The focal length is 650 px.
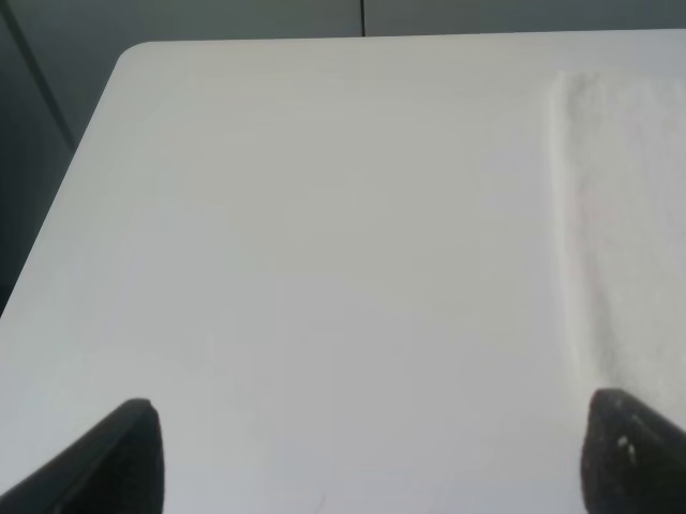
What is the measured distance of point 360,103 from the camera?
23.77 inches

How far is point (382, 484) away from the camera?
0.384 metres

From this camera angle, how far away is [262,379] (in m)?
0.429

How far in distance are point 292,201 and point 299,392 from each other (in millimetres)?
172

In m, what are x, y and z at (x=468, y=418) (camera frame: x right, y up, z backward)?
(0.075, -0.098, -0.408)

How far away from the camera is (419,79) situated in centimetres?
62.2

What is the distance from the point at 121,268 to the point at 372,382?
212 mm

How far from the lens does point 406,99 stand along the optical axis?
60.6 cm

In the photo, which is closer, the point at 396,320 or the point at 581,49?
the point at 396,320

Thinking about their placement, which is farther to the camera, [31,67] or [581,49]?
[31,67]

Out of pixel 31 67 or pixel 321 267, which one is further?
pixel 31 67

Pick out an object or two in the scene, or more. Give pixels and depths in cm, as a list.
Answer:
- towel [628,213]: 50.3 cm

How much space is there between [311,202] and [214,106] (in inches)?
6.17

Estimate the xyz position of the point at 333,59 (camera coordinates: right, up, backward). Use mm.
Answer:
(-15, 200, -648)

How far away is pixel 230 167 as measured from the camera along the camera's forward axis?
55.7cm

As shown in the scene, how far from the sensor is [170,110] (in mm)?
607

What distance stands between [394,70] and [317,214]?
199 millimetres

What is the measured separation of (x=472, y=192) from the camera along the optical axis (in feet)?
1.734
